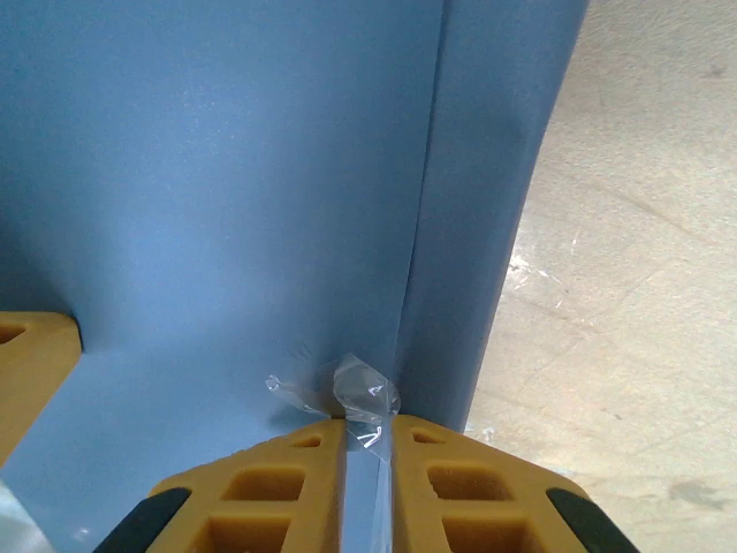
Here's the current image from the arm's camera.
Estimate the real-world distance between point x=374, y=414 and point x=625, y=250.

About 9.1 centimetres.

Along the viewing direction, how far away is point x=677, y=490?

About 18.8 centimetres.

Which of the two, point x=584, y=311 or point x=158, y=182, is further from the camera?

Point x=584, y=311.

